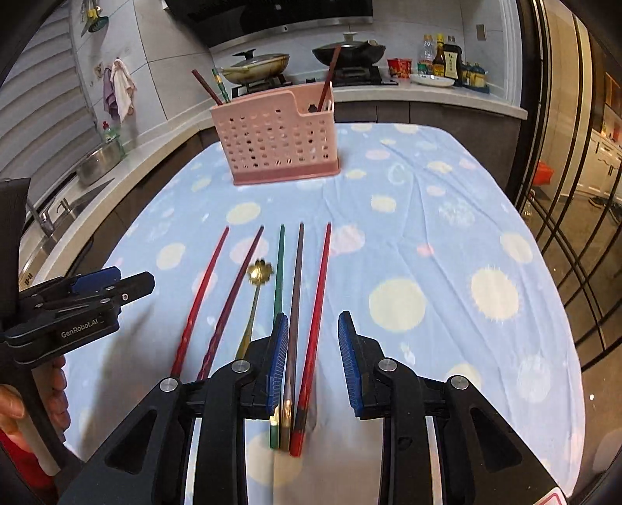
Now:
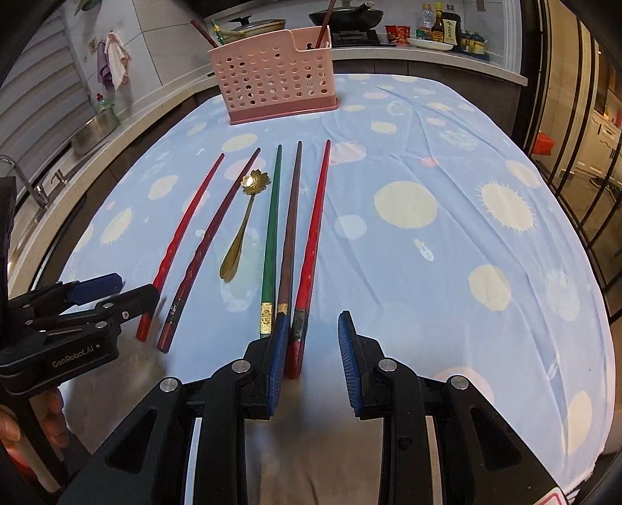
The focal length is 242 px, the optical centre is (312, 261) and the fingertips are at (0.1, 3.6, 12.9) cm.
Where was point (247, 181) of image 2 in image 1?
[253, 272]
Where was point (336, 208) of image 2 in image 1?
[334, 309]
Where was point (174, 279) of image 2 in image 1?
[190, 370]
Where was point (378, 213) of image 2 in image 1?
[371, 316]
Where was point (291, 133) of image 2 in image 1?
[293, 207]
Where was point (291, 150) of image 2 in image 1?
[293, 232]
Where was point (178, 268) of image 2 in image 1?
[193, 358]
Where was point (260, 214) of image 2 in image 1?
[266, 309]
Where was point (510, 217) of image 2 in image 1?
[495, 307]
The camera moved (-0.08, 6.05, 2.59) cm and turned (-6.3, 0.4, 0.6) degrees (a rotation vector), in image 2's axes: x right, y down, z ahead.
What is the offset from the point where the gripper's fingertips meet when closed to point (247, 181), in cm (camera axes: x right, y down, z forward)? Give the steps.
Same point in image 1: (253, 272)
Lens distortion: too large to triangulate
Estimated depth ≈ 21.4 cm
Right of the camera ≈ -6.1 cm
Down from the camera ≈ -7.6 cm
From the fingertips = (right, down, depth) - fingertips = (-6.1, -7.6, 21.4) - (0.1, 3.6, 12.9) = (-6.2, -11.2, 8.5) cm
Between the fingers? no
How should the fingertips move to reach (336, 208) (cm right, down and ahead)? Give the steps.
Same point in image 1: (334, 309)
Lens distortion: small
Corrected for the turn = (334, 309) rotated by (6.3, -0.4, -0.6) degrees = (332, 282)
Shift in y = 282 - 208 = 74 px
Pixels from centre = 282 - 261 = 21 px
Depth = (focal length * move down - pixels from centre * move ahead) / shift = (242 * 6.05 - 21 * 2.59) / 74 = (1464.1 - 54.39) / 74 = 1409.71 / 74 = 19.1 cm
Right of the camera ≈ 2.0 cm
Down from the camera ≈ -4.3 cm
From the fingertips = (right, down, depth) - fingertips = (2.0, -4.3, 19.1) - (0.1, 3.6, 12.9) = (1.9, -7.9, 6.2) cm
Between the fingers? no
